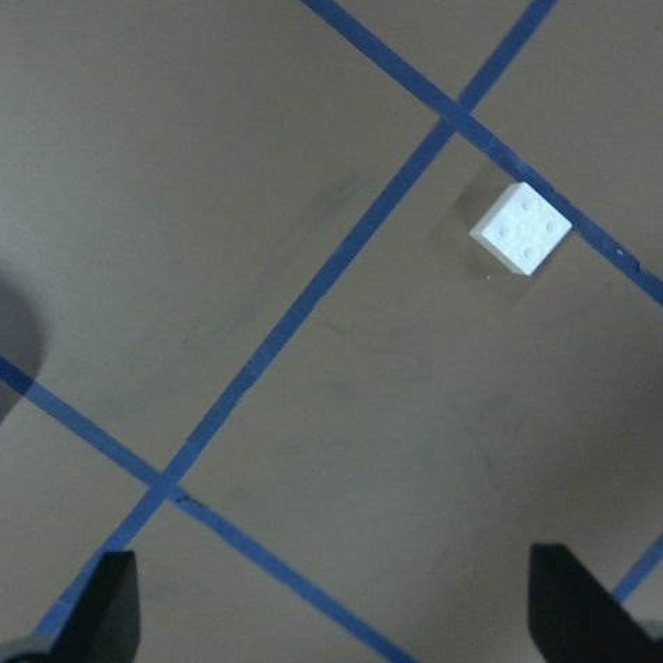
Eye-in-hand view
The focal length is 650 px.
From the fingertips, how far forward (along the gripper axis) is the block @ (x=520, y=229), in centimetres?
16 centimetres
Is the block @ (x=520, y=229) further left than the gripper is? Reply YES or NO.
NO
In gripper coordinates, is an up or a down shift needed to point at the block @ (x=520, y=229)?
up
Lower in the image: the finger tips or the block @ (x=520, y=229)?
the finger tips
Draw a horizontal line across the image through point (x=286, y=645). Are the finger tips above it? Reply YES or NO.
YES
